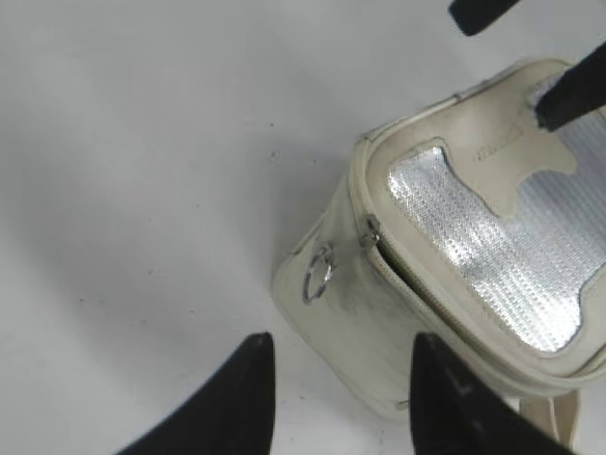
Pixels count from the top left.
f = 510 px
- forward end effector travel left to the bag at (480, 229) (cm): 11.6
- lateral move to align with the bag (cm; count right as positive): 6.3
